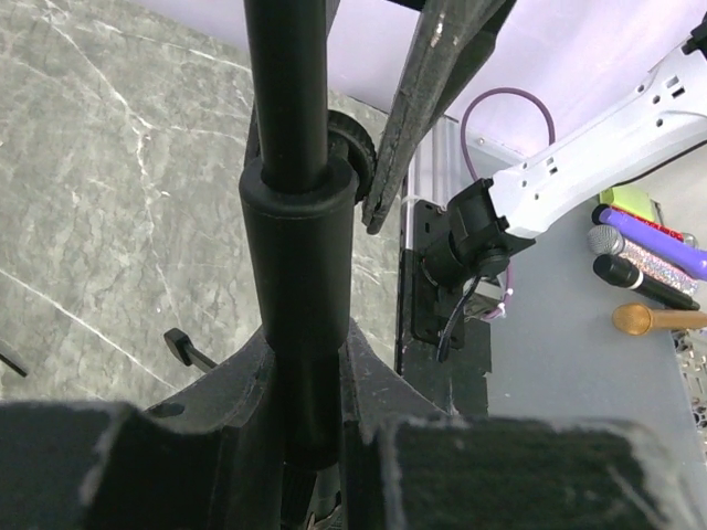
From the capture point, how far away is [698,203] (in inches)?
38.09

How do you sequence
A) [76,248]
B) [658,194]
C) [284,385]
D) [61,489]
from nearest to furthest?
[61,489]
[284,385]
[76,248]
[658,194]

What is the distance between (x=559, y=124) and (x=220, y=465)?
2.729ft

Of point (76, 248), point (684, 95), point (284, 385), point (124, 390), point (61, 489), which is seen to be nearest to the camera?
point (61, 489)

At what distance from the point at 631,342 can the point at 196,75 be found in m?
0.721

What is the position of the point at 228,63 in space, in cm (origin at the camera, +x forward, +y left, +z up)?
(61.4, 16.4, 26.2)

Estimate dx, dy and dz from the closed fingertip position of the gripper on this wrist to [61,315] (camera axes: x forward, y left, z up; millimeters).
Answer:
(248, 239, -25)

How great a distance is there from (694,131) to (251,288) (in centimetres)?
39.9

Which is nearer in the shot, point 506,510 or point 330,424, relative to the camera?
point 506,510

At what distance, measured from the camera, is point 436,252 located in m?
0.572

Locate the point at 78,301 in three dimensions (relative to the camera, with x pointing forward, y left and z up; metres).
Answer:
(0.407, 0.241, -0.032)

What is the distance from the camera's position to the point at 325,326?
0.301 feet

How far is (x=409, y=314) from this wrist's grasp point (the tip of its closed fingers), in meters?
0.418

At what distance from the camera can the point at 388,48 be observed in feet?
2.192

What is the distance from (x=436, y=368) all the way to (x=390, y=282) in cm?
11.3

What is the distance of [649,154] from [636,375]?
1.429 feet

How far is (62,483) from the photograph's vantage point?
0.030 m

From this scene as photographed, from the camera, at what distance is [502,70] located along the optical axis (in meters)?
0.690

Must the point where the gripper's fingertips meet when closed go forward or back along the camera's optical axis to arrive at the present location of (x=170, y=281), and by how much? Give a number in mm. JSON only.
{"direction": "forward", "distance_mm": 304}

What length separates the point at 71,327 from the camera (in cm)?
39.6

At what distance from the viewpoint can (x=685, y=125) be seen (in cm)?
35.9

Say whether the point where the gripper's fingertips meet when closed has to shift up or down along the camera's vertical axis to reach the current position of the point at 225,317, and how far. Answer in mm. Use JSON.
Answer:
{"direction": "down", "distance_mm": 33}

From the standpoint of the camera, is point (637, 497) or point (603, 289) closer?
point (637, 497)

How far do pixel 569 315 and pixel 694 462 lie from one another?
0.866 ft

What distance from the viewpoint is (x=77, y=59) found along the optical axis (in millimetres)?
515

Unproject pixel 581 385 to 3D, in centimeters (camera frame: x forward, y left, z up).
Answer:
(63.7, -30.1, -16.0)

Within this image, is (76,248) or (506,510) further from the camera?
(76,248)
